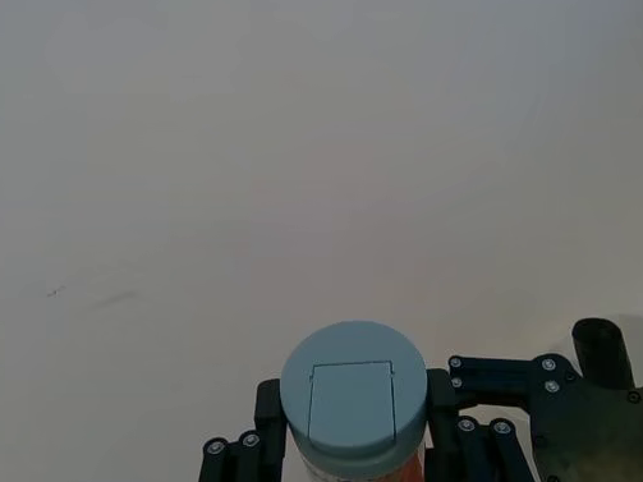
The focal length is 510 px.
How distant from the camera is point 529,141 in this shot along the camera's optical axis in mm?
546

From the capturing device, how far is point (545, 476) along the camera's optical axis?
0.656 feet

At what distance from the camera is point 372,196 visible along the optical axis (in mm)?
467

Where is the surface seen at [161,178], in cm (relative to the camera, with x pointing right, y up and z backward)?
(-12.3, 4.8, -39.0)

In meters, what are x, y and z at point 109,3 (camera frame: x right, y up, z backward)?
(-0.155, 0.174, -0.366)

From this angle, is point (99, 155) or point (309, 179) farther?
point (309, 179)

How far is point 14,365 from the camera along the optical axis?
0.357 m

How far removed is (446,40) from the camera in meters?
0.490

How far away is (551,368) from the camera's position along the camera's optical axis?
0.229 metres

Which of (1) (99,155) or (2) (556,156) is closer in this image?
(1) (99,155)

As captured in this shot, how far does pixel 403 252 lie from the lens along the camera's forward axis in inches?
19.11

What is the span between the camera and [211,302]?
1.349ft

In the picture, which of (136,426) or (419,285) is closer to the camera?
(136,426)

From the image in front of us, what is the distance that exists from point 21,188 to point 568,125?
1.799ft

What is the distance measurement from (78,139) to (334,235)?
0.218 meters

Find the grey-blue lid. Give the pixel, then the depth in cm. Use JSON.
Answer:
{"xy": [353, 395], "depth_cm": 17.6}

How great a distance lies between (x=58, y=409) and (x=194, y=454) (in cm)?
11.1

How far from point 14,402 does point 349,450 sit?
11.70 inches
